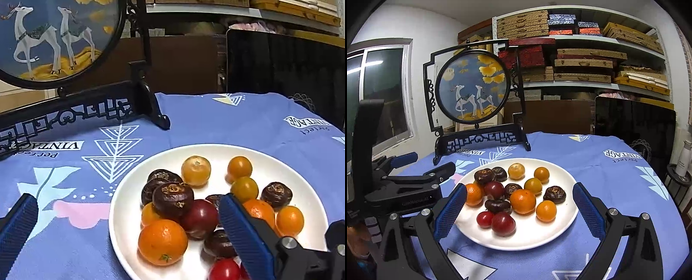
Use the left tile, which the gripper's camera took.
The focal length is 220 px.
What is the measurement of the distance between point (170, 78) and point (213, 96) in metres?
0.562

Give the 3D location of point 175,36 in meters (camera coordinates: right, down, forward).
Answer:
(0.029, -0.530, 1.067)

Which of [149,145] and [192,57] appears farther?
[192,57]

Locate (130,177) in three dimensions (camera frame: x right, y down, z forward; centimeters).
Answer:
(-5.1, 4.7, 26.9)

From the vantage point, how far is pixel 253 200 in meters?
0.226

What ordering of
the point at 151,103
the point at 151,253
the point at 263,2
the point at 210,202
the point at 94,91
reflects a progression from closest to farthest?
the point at 151,253 → the point at 210,202 → the point at 94,91 → the point at 151,103 → the point at 263,2

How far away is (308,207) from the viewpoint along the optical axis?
24.0cm

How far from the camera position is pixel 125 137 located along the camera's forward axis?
1.426 ft

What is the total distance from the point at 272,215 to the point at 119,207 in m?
0.166

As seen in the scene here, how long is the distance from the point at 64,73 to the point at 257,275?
414 millimetres

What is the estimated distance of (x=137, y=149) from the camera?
0.402 metres

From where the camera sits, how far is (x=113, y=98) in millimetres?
453

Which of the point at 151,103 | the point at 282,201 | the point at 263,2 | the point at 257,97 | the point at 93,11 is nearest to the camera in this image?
the point at 282,201

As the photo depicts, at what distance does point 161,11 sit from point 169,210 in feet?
3.597

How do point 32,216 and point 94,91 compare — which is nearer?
point 32,216

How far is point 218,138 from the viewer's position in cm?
43.4

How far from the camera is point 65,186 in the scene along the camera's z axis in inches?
11.65

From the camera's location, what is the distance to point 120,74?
111.7 centimetres

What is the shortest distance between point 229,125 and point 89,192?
0.325m

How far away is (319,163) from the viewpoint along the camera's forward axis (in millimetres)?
344

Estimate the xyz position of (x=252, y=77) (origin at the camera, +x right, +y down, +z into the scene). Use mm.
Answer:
(438, -323, 1108)

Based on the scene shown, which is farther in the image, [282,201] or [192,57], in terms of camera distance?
[192,57]

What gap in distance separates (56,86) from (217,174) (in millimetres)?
317
